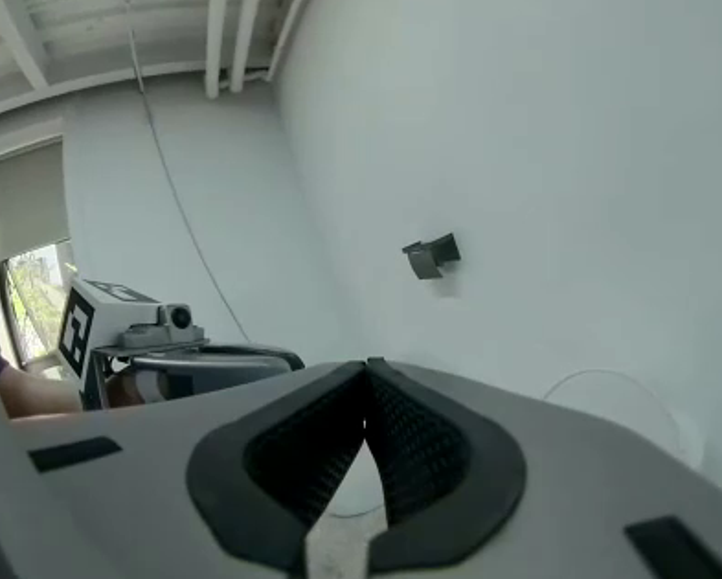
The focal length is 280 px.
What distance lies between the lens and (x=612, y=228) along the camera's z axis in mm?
487

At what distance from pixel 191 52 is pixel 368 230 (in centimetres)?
168.2

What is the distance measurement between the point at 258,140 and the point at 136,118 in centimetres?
85.5

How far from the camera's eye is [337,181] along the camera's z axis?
1.399 metres

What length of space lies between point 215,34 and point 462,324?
1.861 metres

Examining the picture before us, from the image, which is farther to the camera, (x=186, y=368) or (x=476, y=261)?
(x=476, y=261)

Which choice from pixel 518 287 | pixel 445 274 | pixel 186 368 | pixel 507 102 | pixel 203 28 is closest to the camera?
pixel 186 368

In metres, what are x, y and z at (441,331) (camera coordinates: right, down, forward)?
(0.337, 0.184, 1.162)

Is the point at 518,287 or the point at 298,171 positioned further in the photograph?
the point at 298,171

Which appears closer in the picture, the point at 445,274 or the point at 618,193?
the point at 618,193

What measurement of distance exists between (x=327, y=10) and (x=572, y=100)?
1.197 m

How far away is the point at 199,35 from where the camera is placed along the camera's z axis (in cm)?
118.7

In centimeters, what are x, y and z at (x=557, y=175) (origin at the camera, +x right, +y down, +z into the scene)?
(48.0, -25.4, 54.3)

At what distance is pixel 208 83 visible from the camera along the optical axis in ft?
4.378

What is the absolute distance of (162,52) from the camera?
1131 millimetres

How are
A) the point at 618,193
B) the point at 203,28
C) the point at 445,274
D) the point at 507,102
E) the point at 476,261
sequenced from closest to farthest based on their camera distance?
the point at 618,193 → the point at 507,102 → the point at 476,261 → the point at 445,274 → the point at 203,28

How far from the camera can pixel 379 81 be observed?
86.2cm

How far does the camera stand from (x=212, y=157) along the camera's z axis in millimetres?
1534

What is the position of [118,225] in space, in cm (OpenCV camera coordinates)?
(-142.9, -30.2, 130.0)

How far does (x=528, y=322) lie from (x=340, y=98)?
1.208 meters

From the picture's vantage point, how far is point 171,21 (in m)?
0.986

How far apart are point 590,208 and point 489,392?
26.87 inches

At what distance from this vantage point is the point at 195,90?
4.743ft
